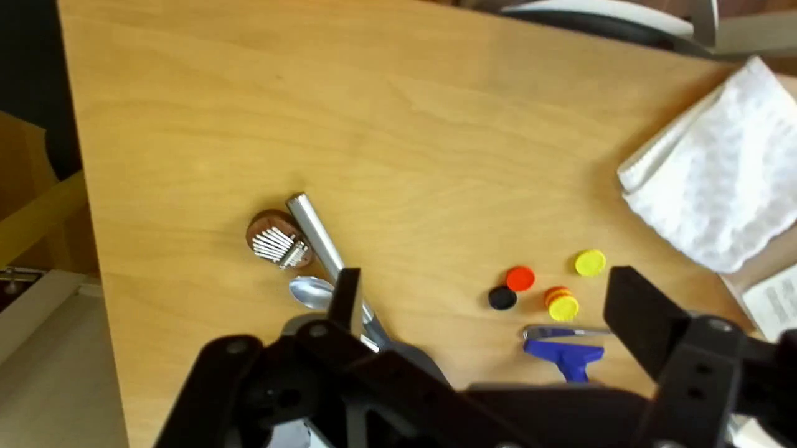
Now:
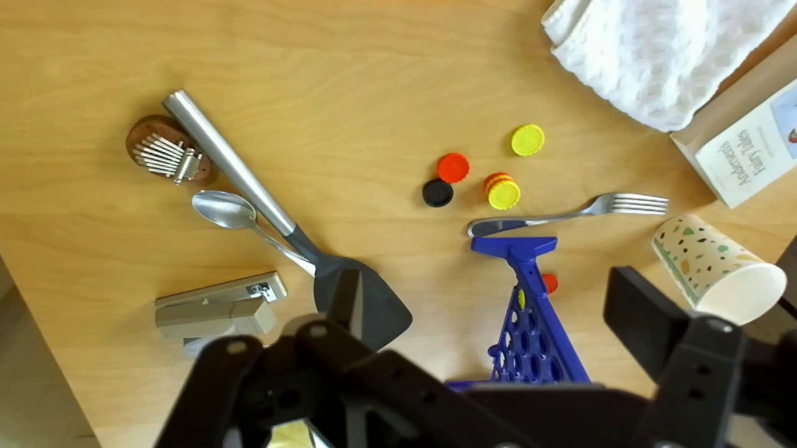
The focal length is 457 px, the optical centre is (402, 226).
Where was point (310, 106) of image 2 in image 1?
[406, 216]
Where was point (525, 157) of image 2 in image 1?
[586, 277]
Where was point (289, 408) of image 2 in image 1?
on the gripper
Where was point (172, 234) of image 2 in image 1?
[260, 307]
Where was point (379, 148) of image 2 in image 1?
[458, 255]
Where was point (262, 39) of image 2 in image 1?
[379, 160]
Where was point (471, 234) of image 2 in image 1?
[525, 336]
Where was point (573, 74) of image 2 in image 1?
[639, 216]
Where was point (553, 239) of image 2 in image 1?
[600, 349]
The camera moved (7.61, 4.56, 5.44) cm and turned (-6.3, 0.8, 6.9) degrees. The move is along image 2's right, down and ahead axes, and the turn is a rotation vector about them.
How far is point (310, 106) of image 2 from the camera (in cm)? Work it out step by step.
In image 1: (406, 216)
Lens distortion: small
Corrected for the turn = (406, 216) rotated by (6.3, -0.8, -6.9) degrees = (395, 165)
Parallax in x = 395 − 310 = 85 px
Pixels from centre = 395 − 402 = -7 px
Depth = (focal length × move right − pixels from centre × move ahead) ÷ parallax = (457 × 7.61 − (-7) × 5.44) ÷ 85 = (3477.77 − (-38.08)) ÷ 85 = 3515.85 ÷ 85 = 41.4 cm
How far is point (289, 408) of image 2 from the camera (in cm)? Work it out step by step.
In image 1: it moves with the camera, so can't triangulate
Depth by eye ≈ 11.5 cm
